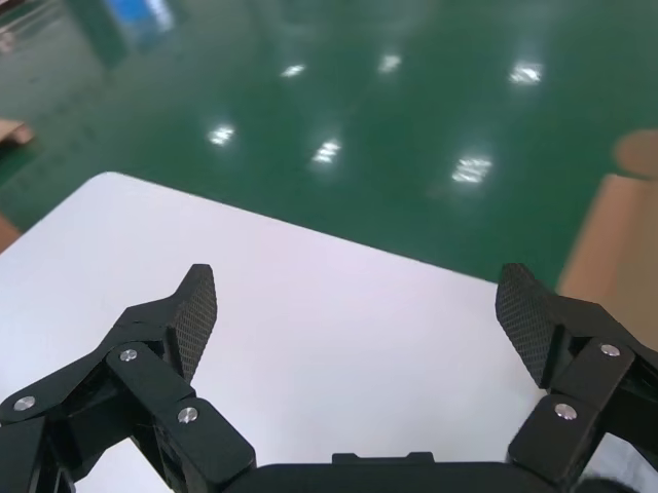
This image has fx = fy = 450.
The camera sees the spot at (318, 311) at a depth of 21 in.
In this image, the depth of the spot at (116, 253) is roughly 28 in.
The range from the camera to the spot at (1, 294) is 29 in.
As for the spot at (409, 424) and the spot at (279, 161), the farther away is the spot at (279, 161).
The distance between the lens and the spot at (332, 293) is 21 in.
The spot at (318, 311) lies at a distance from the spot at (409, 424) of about 7 in.
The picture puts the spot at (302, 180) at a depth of 73 in.
